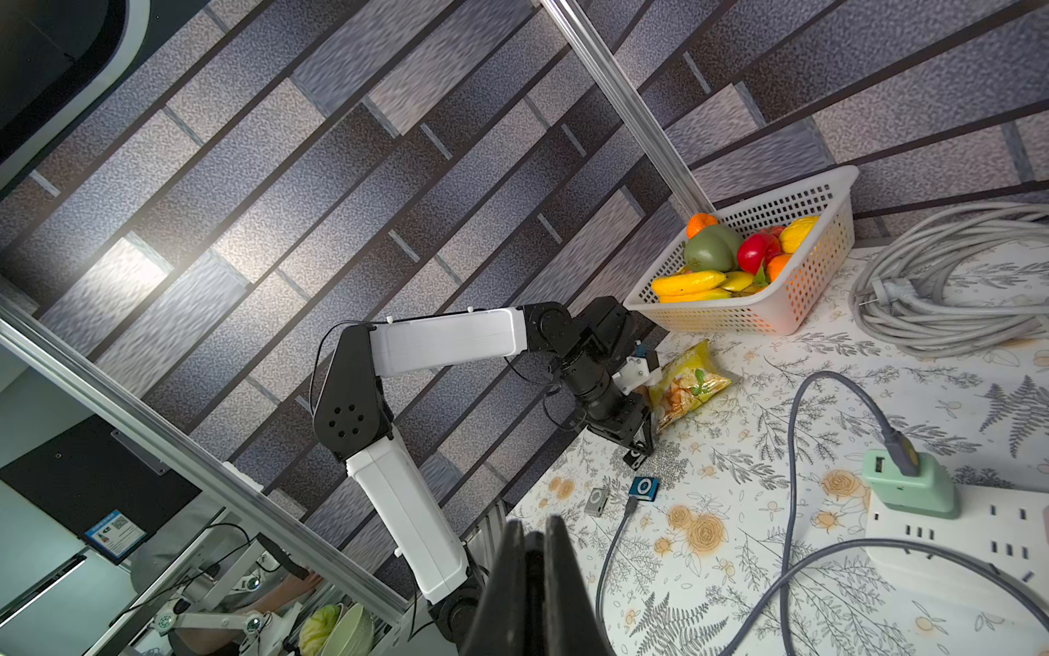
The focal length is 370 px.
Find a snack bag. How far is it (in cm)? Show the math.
Location: (694, 381)
Endpoints: (669, 364), (696, 407)
Size in pixels = sqrt((696 - 669)^2 + (407 - 364)^2) = 51 px
Real size ≈ 7.7 cm
Depth = focal length * real size / size in pixels = 370 * 7.7 / 51 = 55.9 cm
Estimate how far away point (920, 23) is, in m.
0.38
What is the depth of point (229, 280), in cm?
63.5
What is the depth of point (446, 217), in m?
0.71
